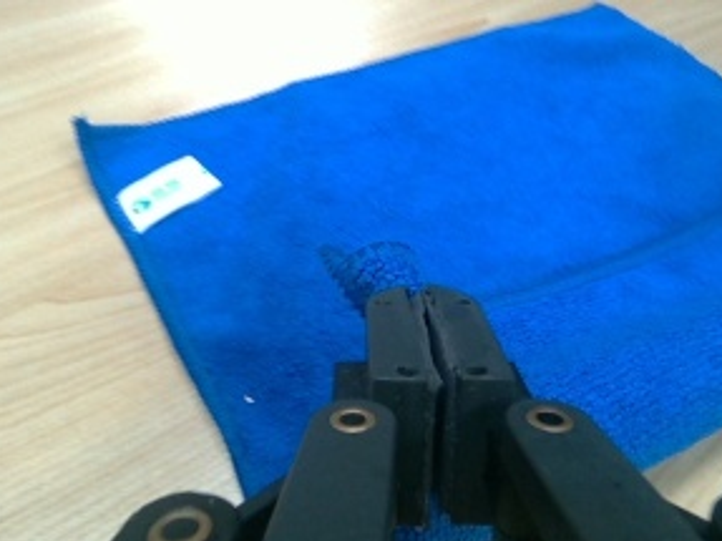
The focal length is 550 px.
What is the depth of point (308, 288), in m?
0.18
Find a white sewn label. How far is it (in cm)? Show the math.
Pixel: (169, 192)
Edges: (124, 215), (205, 169)
Apparent span = √((205 − 124)² + (215 − 169)²) = 93 px
Real span ≈ 3.5 cm
Distance = focal length × real span ÷ apparent span = 550 × 3.5 ÷ 93 = 20.7 cm
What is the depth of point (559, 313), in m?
0.18
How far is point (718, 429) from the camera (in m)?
0.16
